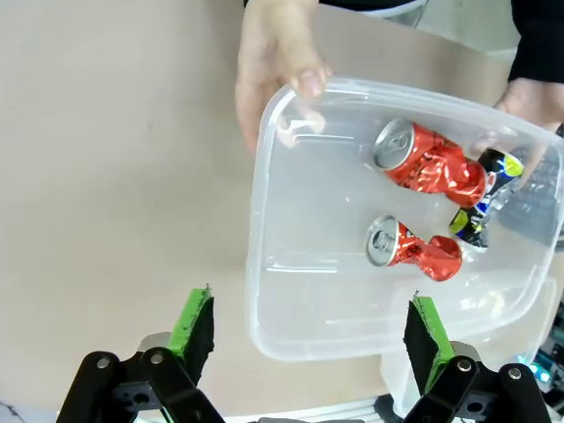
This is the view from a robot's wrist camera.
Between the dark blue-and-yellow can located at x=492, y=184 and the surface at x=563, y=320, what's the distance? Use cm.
218.1 cm
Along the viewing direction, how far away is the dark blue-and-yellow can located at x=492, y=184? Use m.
0.293 m
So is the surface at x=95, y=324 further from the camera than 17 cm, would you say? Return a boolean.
true
